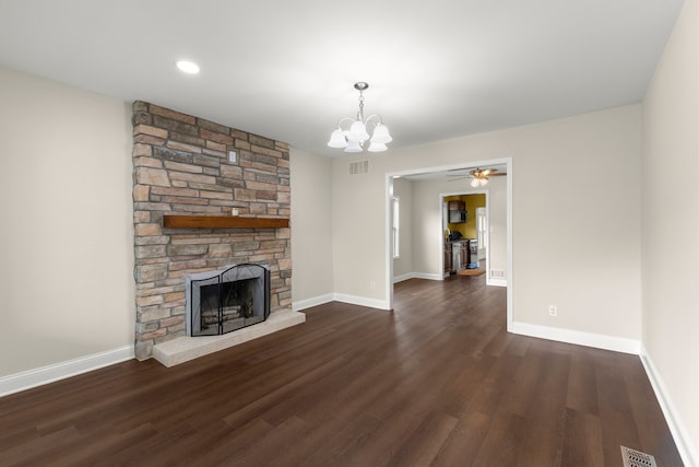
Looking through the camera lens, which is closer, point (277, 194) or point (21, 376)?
point (21, 376)

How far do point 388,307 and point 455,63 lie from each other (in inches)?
147

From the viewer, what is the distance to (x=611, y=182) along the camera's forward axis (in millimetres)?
3408

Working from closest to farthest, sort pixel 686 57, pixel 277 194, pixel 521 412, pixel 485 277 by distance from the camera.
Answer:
pixel 686 57, pixel 521 412, pixel 277 194, pixel 485 277

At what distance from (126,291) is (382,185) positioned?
3716mm

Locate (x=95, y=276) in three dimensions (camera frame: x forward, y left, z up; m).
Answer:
(3.07, 2.46, -0.41)

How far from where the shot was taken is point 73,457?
1.91 meters

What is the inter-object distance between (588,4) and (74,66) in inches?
144

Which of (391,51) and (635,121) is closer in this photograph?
(391,51)

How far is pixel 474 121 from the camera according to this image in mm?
3799

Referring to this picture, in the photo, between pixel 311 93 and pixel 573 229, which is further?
pixel 573 229

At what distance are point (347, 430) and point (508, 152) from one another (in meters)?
3.66

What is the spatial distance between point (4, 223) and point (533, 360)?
16.1 feet

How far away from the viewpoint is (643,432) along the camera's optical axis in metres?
2.08

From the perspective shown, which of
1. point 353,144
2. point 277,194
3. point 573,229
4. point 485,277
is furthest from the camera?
point 485,277

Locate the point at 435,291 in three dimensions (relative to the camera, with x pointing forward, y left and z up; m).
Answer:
(6.59, -1.78, -1.20)

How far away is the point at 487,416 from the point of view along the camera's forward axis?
2.28m

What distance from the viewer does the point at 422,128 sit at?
4.04 meters

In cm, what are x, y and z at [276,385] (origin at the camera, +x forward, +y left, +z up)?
(275, 63, -132)

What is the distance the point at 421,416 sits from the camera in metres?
2.28

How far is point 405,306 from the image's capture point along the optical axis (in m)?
5.40

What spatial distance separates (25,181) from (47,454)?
214 cm

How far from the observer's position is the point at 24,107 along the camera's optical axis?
106 inches
